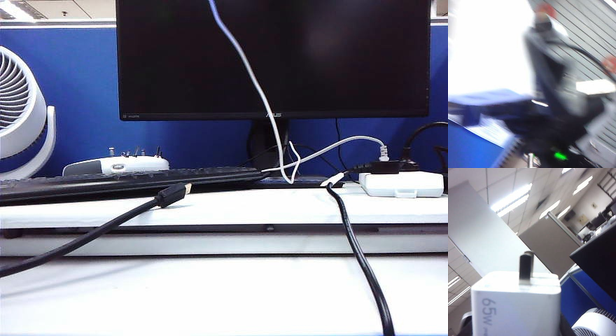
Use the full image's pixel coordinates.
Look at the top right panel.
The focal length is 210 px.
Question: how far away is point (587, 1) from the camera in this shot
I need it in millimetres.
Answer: 1771

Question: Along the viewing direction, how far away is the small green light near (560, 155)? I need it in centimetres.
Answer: 25

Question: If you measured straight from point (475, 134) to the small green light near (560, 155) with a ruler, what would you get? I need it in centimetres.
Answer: 50

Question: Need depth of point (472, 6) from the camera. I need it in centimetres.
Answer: 13

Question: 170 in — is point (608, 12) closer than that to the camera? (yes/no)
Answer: yes

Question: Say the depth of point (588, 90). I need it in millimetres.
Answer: 186

